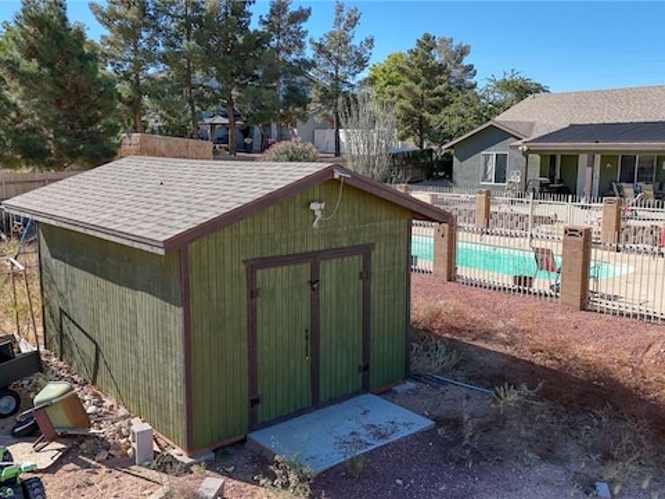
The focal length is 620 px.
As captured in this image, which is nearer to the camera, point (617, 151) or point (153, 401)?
point (153, 401)

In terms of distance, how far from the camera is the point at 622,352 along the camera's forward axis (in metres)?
8.82

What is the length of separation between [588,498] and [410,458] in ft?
5.16

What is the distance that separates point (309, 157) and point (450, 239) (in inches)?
627

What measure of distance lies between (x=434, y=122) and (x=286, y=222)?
110 feet

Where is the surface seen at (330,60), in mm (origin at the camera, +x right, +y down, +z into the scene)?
(-142, -12739, 41845)

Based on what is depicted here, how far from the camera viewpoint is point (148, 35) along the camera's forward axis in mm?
31444

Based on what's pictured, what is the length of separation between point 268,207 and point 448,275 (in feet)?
24.9

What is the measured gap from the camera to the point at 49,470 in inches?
225

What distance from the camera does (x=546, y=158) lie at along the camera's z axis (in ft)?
88.3

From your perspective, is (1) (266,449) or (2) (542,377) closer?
(1) (266,449)

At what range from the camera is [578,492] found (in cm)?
549

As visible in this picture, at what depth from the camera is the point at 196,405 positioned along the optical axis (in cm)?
585

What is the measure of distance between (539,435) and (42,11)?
20.4m

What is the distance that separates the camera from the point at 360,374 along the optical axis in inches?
285

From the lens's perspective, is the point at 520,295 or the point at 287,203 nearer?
the point at 287,203

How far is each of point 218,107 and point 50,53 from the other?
1436 centimetres

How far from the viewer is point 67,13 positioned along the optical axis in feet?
69.5

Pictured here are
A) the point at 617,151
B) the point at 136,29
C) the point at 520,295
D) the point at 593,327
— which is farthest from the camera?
the point at 136,29

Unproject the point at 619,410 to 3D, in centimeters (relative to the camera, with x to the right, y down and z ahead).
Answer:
(320, 180, 695)

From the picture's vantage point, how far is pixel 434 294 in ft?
39.2

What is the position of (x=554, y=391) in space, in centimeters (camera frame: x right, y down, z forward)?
(267, 171, 749)

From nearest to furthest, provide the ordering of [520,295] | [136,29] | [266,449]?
1. [266,449]
2. [520,295]
3. [136,29]
